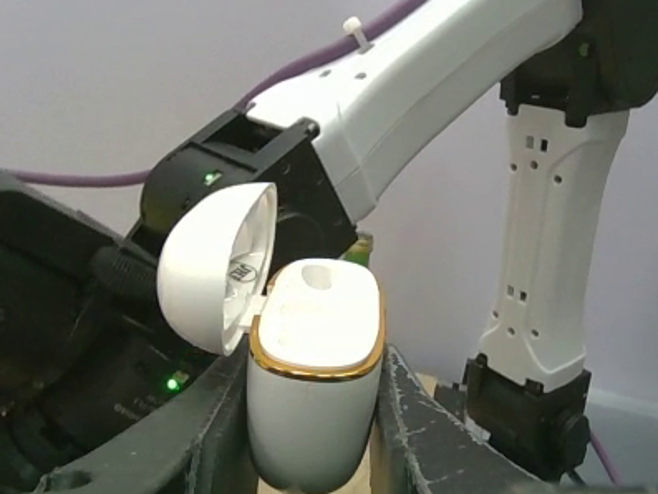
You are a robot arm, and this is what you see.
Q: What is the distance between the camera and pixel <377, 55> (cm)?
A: 29 cm.
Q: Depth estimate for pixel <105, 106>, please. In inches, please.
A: 34 in.
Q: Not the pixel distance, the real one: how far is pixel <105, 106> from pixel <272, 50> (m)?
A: 0.25 m.
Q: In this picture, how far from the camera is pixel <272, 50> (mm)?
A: 785 mm.
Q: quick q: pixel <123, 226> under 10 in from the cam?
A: No.
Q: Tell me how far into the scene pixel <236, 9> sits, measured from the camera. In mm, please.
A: 787 mm.
